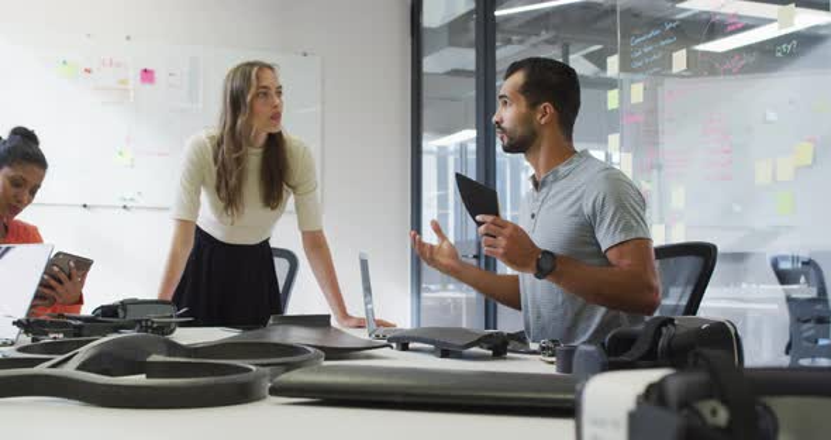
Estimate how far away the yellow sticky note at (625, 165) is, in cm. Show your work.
Edge pixels: (629, 152), (630, 178)
True size ≈ 10.7 cm
Apparent size = √((630 - 629)² + (178 - 152)²) = 26 px
Focal length ≈ 790 px
Distance = focal length · true size / apparent size = 790 · 10.7 / 26 = 325.1 cm
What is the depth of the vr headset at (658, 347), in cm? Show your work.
Edge pixels: (573, 352), (741, 338)
True size ≈ 16.2 cm
Apparent size = √((741 - 573)² + (352 - 338)²) = 169 px
Distance = focal length · true size / apparent size = 790 · 16.2 / 169 = 75.7 cm
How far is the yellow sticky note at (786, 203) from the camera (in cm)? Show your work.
Edge pixels: (785, 191), (785, 215)
True size ≈ 7.6 cm
Apparent size = 215 - 191 = 24 px
Distance = focal length · true size / apparent size = 790 · 7.6 / 24 = 250.2 cm
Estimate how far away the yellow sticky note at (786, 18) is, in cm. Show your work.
Edge pixels: (786, 4), (786, 28)
True size ≈ 7.6 cm
Apparent size = 28 - 4 = 24 px
Distance = focal length · true size / apparent size = 790 · 7.6 / 24 = 250.2 cm
